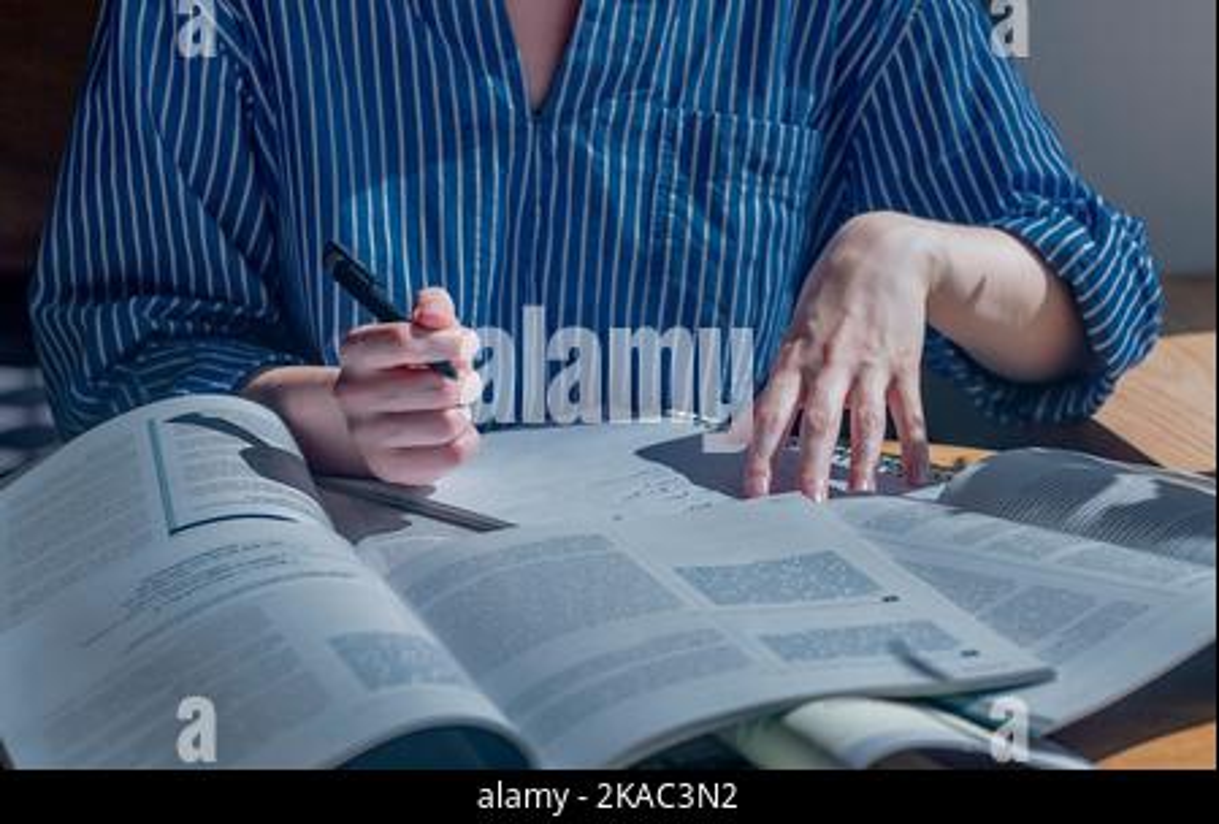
**Question:** What's farther from the viewpoint: the black pen at (x=369, y=294) or pixel (x=464, y=31)?
**Answer:** Pixel (x=464, y=31)

**Question:** How far does pixel (x=957, y=52) lie from the point of view of this shot?
**Answer:** 1.73 meters

**Question:** Estimate depth: pixel (x=274, y=294).
**Answer:** 1.69 meters

**Question:** What's the distance from my viewpoint to pixel (x=897, y=107)?
**Answer:** 1.74 meters

**Question:** The black pen at (x=369, y=294) from pixel (x=897, y=107), distance?
**Answer:** 0.45 meters

